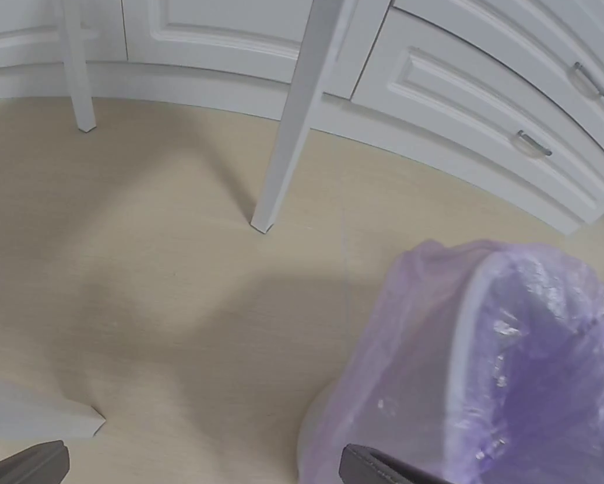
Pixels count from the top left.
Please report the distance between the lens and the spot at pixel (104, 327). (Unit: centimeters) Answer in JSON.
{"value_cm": 27.8}
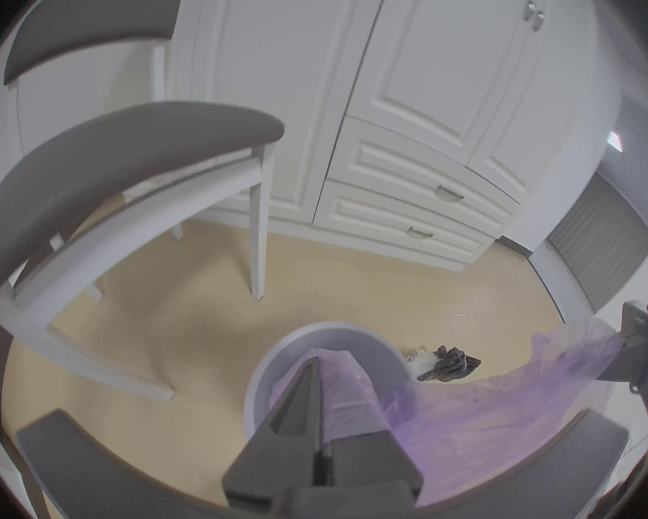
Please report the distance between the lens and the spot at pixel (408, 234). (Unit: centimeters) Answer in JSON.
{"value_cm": 68.7}
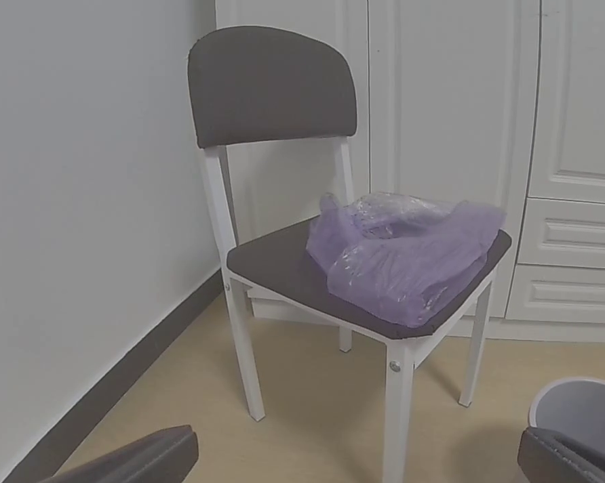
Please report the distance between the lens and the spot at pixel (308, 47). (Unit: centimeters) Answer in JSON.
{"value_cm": 64.9}
